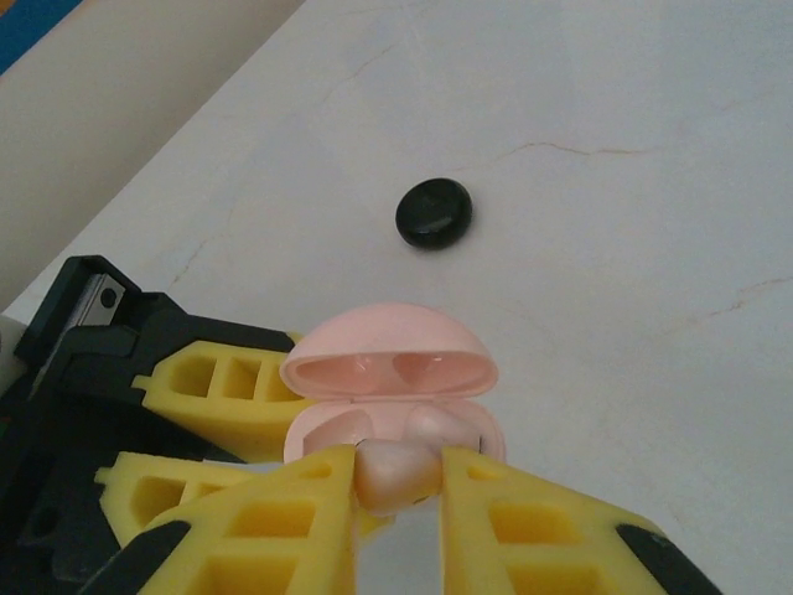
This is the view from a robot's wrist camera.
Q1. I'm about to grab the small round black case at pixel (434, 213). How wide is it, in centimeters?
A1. 4.8 centimeters

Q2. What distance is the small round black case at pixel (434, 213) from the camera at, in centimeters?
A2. 29.6 centimeters

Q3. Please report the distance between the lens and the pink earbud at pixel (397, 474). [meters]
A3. 0.083 meters

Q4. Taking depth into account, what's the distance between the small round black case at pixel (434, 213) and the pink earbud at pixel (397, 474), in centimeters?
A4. 22.9 centimeters

